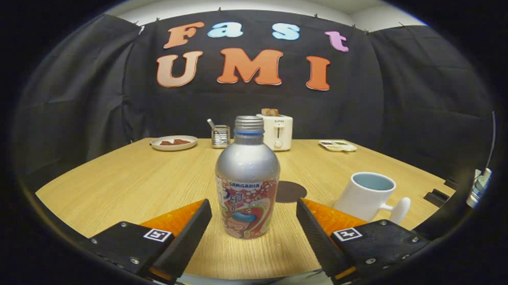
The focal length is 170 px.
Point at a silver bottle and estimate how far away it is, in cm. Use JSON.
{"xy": [247, 183], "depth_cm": 15.5}
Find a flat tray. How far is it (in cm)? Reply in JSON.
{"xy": [337, 145], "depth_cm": 68.0}
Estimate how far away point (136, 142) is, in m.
0.733
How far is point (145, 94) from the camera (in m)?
0.866
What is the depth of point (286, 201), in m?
0.279
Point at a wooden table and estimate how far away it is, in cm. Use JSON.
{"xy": [133, 183], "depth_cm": 31.1}
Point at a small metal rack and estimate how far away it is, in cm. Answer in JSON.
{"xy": [220, 136], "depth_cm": 64.9}
